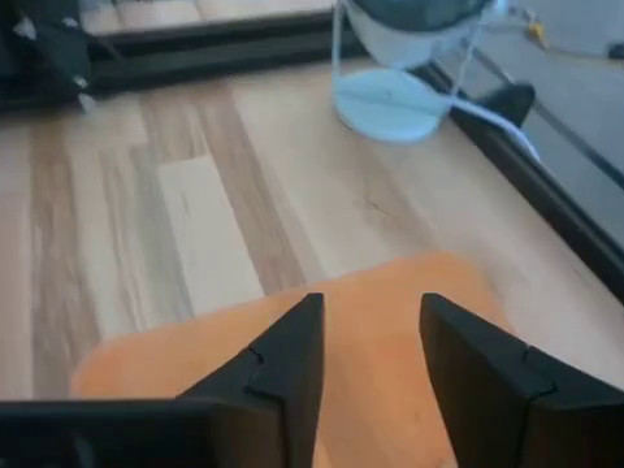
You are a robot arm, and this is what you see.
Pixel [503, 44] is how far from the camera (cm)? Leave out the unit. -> 228
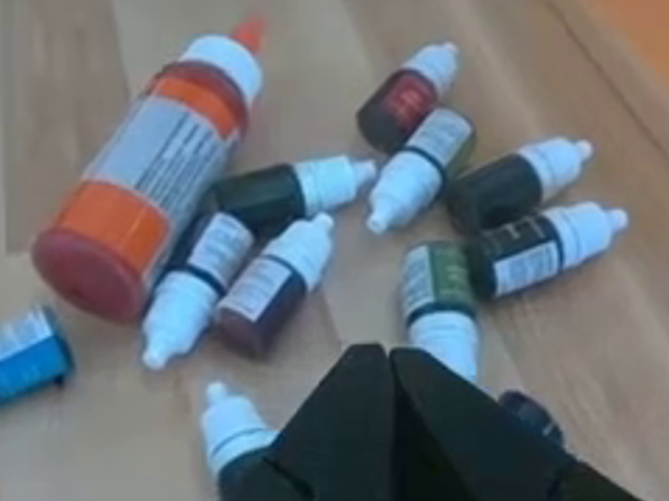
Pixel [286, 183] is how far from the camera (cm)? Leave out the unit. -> 27
